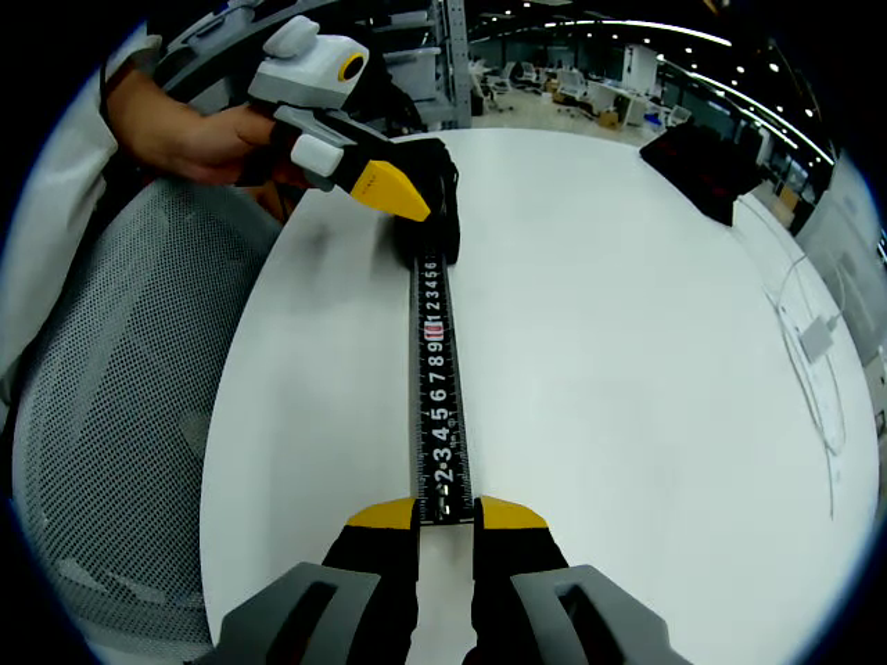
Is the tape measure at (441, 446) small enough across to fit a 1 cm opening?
No.
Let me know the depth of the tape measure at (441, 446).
Roughly 12.2 cm.
